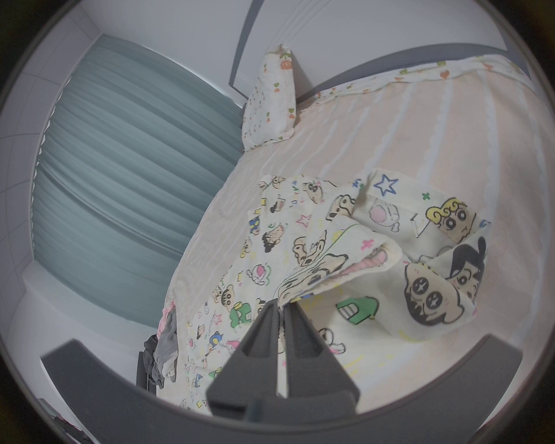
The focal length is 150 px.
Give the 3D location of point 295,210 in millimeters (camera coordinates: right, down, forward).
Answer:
(30, -20, 244)

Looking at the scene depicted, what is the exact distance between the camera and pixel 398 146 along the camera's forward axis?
0.520 feet

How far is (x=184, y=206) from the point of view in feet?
4.58

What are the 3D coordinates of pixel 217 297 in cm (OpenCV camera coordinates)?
(-14.6, 18.1, 32.7)

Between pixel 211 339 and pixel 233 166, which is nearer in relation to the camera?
pixel 211 339

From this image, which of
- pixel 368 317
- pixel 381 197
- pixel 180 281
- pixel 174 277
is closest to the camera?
pixel 368 317

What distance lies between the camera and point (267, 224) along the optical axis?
0.982 ft

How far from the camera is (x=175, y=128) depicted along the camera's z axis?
110.1 centimetres

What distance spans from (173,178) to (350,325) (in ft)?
5.46

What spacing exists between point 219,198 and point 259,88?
713mm

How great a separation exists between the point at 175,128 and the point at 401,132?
1.66 meters

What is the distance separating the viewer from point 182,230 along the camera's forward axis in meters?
1.46

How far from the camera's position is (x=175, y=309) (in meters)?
0.64

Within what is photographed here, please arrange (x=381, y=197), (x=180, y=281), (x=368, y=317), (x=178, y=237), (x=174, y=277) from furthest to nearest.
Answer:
(x=178, y=237) > (x=174, y=277) > (x=180, y=281) > (x=381, y=197) > (x=368, y=317)

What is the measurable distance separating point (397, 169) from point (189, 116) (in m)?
1.67

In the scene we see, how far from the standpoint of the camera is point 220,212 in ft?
2.39

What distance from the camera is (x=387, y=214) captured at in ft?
0.42

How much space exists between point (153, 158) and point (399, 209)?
1734 mm

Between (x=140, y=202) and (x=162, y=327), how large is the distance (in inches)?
48.11

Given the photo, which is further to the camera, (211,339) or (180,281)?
(180,281)

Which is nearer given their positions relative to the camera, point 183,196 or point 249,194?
point 249,194

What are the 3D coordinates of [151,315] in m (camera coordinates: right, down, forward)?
(-1.843, 1.369, 1.570)

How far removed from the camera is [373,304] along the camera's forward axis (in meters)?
0.10
